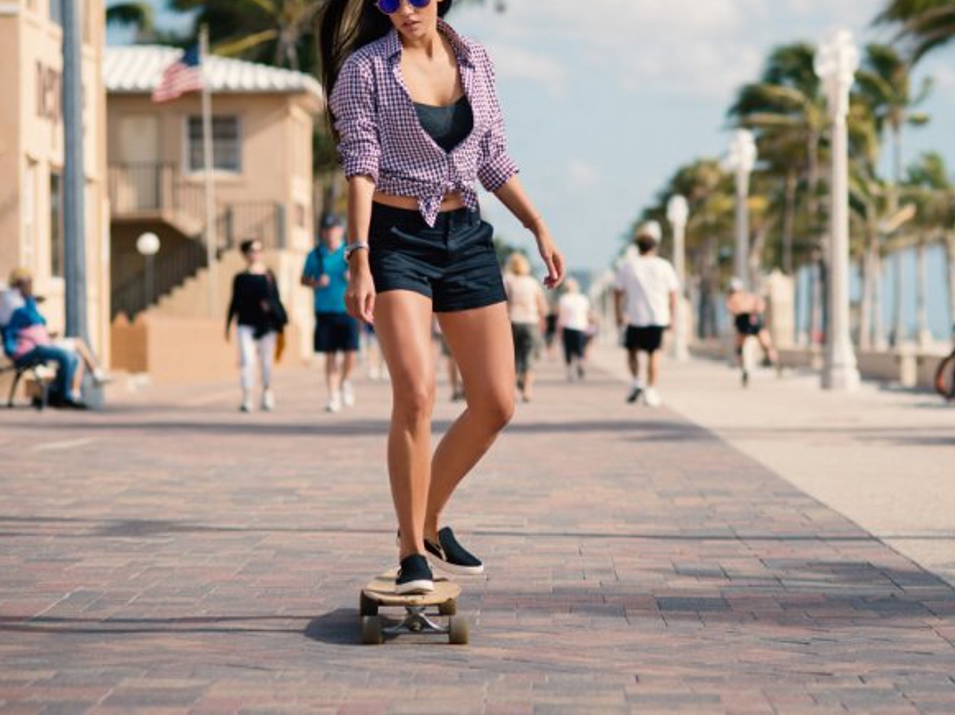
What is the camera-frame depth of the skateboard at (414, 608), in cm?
566.0
